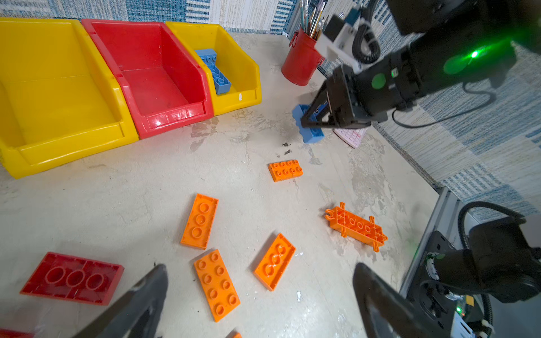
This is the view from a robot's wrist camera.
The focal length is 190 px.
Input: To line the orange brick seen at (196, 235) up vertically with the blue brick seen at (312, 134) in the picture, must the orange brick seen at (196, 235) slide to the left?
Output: no
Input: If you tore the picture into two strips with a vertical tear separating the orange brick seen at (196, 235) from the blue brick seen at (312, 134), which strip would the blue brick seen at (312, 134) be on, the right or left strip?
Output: right
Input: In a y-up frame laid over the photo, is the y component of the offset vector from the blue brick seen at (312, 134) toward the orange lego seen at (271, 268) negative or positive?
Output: negative
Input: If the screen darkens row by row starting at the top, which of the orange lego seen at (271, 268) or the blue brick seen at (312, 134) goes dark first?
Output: the blue brick
